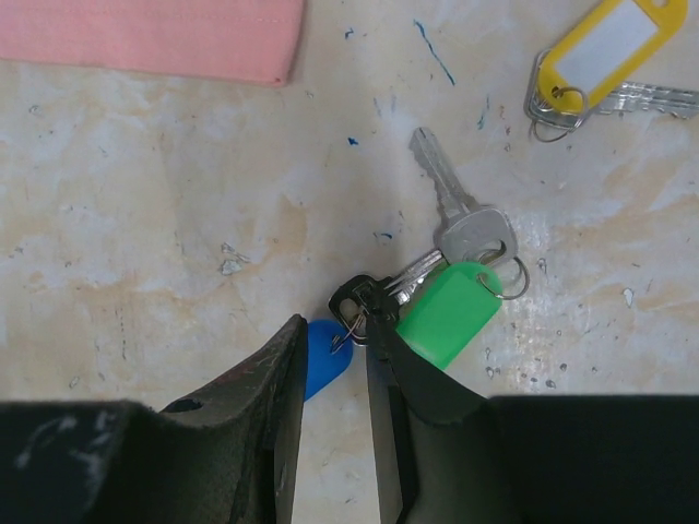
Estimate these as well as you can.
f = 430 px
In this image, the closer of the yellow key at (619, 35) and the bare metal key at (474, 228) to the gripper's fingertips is the bare metal key.
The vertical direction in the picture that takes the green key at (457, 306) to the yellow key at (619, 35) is up.
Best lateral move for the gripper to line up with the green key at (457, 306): right.
